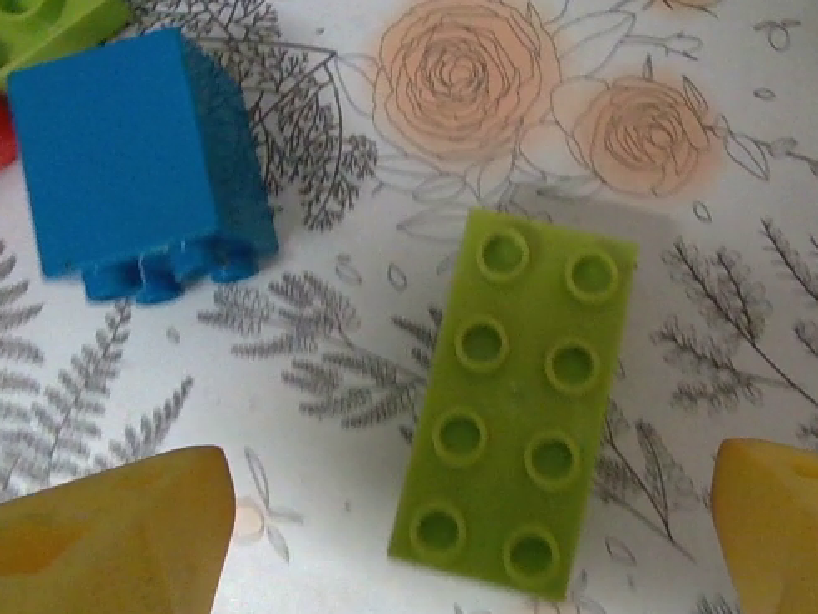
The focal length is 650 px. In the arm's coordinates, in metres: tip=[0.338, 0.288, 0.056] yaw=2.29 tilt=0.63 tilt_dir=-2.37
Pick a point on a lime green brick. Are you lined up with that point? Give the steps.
Lime green brick: at (519, 403)
Going straight down, the gripper lands at: (476, 457)
Offset right in the image ≈ 0.007 m
Offset up in the image ≈ 0.008 m
Image right, in the arm's axes = (cos(yaw), sin(yaw)) = (cos(2.29), sin(2.29)) = (-0.659, 0.752)
Image up, in the arm's axes = (-sin(yaw), cos(yaw)) = (-0.752, -0.659)
Move = offset right · image right + offset up · image up = 0.007 · (-0.659, 0.752) + 0.008 · (-0.752, -0.659) = (-0.011, 0.000) m
Target = tip + move = (0.338, 0.288) + (-0.011, 0.000) = (0.327, 0.288) m
Length of the move = √((-0.011)² + 0.000²) = 0.011 m
Lined up (within 0.02 m)? 0.011 < 0.02, so yes
